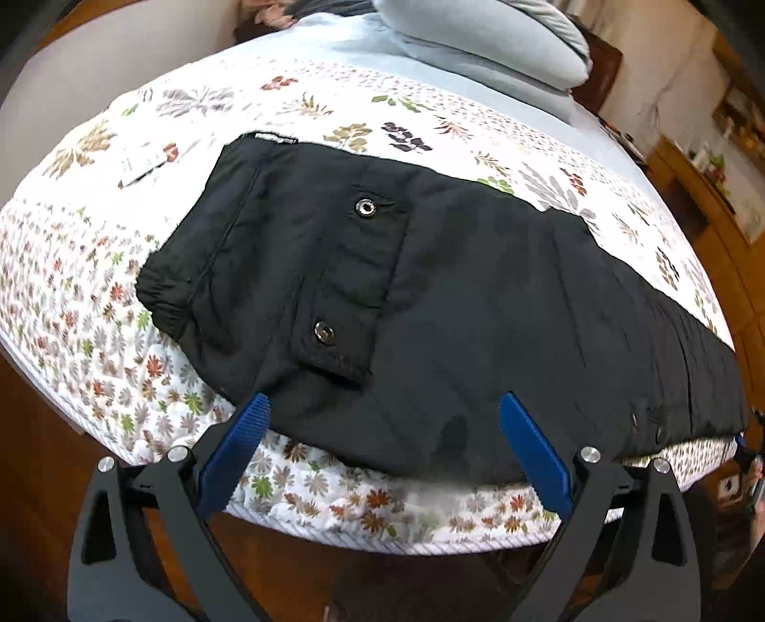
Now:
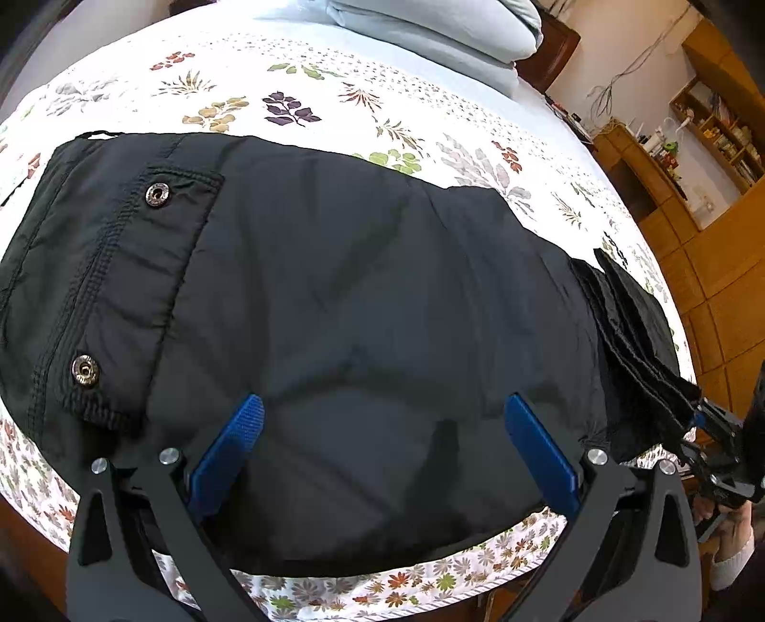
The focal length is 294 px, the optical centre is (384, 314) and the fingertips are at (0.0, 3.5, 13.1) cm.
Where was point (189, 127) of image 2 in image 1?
[331, 143]
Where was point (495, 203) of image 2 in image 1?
[578, 226]
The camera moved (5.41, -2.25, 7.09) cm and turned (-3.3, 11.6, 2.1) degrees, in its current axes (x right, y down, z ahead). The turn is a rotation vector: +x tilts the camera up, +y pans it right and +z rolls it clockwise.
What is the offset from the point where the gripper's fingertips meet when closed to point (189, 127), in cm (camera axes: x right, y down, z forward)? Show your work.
Same point in image 1: (331, 143)
Lens distortion: too large to triangulate
Depth by eye ≈ 17.4 cm
Right of the camera ≈ -17.1 cm
Down from the camera ≈ -16.5 cm
From the fingertips = (right, down, depth) - fingertips = (-17.1, -16.5, 17.4) - (0.0, 3.5, 13.1) = (-17.1, -20.0, 4.3) cm
Is that point where the fingertips would close? no
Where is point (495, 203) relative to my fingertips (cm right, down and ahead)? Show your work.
Same point in image 1: (578, 226)
Lens distortion: too large to triangulate
Depth by eye ≈ 21.4 cm
Right of the camera ≈ 8.9 cm
Down from the camera ≈ -9.0 cm
From the fingertips = (right, down, depth) - fingertips = (8.9, -9.0, 21.4) - (0.0, 3.5, 13.1) = (8.9, -12.5, 8.3) cm
Is that point where the fingertips would close? no
